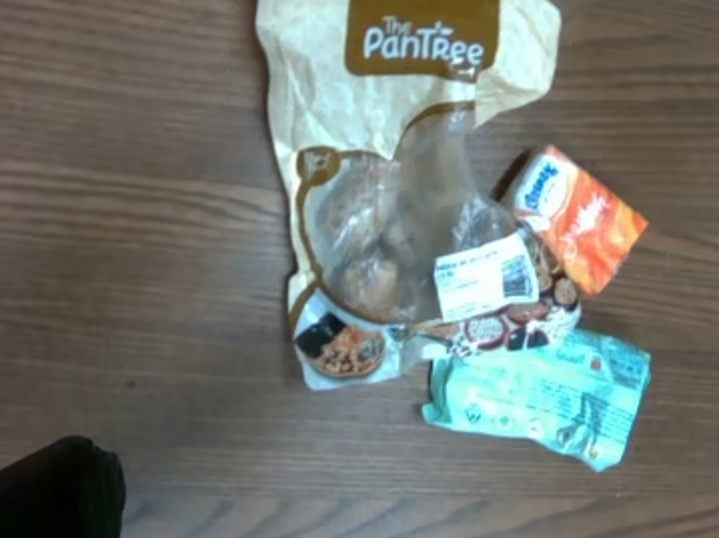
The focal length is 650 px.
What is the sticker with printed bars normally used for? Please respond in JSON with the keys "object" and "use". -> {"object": "barcode label", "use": "identifying a product when it is scanned"}
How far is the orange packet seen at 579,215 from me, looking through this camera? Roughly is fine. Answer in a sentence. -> In this image, the depth of the orange packet seen at 579,215 is roughly 0.34 m.
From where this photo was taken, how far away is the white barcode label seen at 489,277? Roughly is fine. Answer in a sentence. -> The white barcode label seen at 489,277 lies at roughly 0.30 m from the camera.
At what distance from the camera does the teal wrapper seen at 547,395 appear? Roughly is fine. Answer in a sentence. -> Relative to the camera, the teal wrapper seen at 547,395 sits at a depth of 0.34 m.
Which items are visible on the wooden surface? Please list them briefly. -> Food pouch, orange packet, teal packet
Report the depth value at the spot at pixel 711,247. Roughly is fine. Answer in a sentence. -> The camera is separated from the spot at pixel 711,247 by 0.38 m.
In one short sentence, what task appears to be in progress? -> A gripper appears to be approaching packets on a wooden surface, possibly to pick them up.
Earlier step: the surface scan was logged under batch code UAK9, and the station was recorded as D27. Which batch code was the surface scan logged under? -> UAK9
